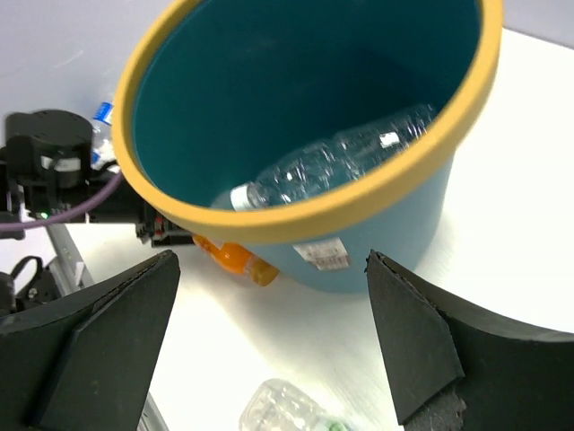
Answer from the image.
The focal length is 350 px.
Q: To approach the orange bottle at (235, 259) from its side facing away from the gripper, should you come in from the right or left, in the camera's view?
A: left
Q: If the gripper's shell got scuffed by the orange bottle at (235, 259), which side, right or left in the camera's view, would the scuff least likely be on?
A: right
